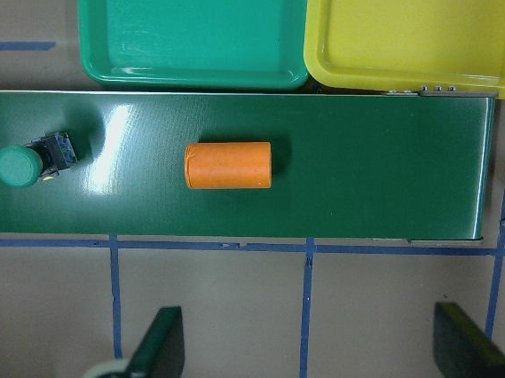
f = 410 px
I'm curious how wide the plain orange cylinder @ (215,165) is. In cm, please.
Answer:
4.3cm.
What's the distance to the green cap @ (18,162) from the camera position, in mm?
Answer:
374mm.
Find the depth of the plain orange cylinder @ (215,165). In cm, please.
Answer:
38.5cm.
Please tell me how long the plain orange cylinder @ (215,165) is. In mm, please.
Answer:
81mm.
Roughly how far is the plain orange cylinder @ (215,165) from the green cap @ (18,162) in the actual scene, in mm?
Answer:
178mm.
